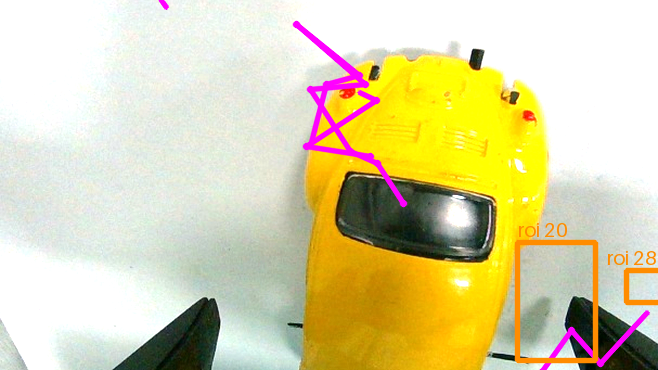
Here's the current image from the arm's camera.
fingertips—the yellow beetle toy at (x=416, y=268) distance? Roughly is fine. ~29 millimeters
